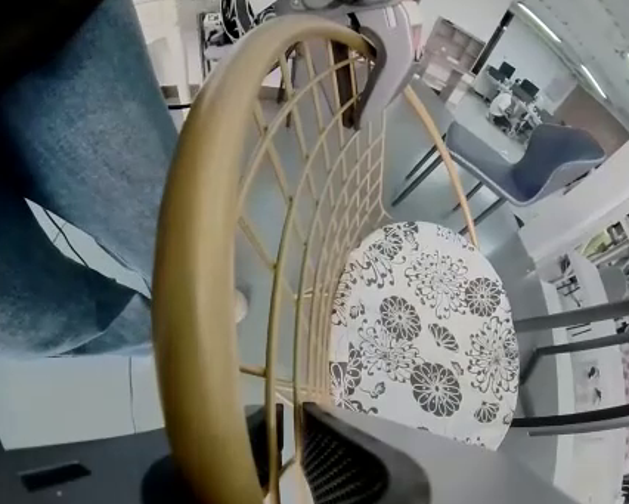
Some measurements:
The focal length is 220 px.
The distance between the lens and the point at [335, 339] is 26.0 cm.
The distance between the lens and the point at [362, 399] is 23.9 cm.
The distance between the lens and the point at [464, 287] is 37.9 cm.
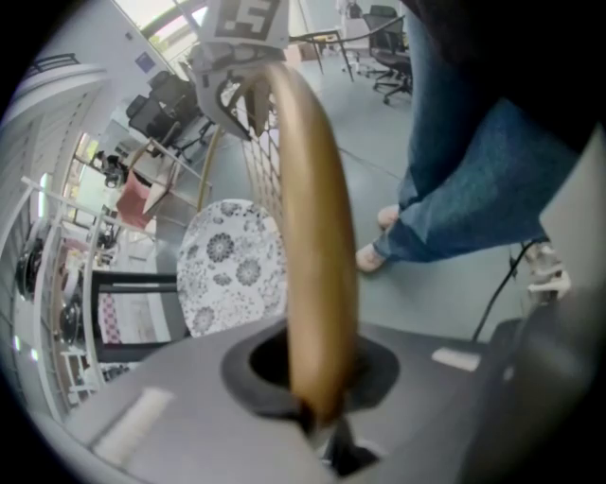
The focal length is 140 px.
The distance between the lens and the point at [222, 227] is 37.5 cm.
The distance between the lens and the point at [330, 178] is 5.0 cm.
The distance between the lens and the point at [238, 216] is 36.5 cm.
